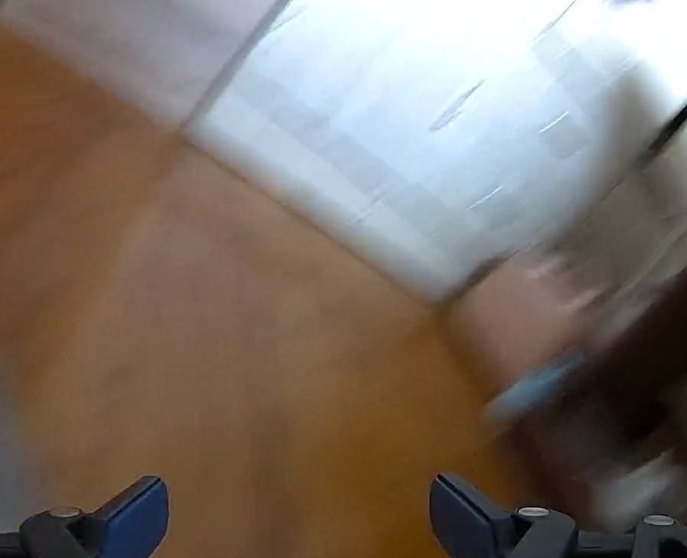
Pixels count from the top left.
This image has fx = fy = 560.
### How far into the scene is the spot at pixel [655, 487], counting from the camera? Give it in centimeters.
69.7cm.

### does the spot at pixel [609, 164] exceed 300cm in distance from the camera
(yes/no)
No.

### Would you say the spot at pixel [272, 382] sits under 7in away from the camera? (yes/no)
No.

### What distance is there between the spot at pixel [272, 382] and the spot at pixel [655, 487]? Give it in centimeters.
60.4cm.

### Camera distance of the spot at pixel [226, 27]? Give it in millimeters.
905mm.

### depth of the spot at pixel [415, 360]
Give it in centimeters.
71.5cm.

